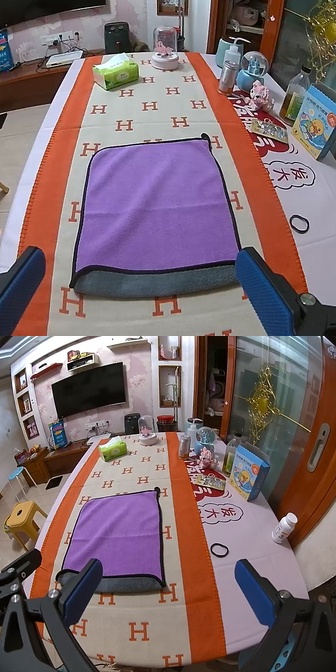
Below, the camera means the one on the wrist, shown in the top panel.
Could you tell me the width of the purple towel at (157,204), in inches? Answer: around 11.7 in
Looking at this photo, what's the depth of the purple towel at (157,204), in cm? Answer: around 43.8 cm
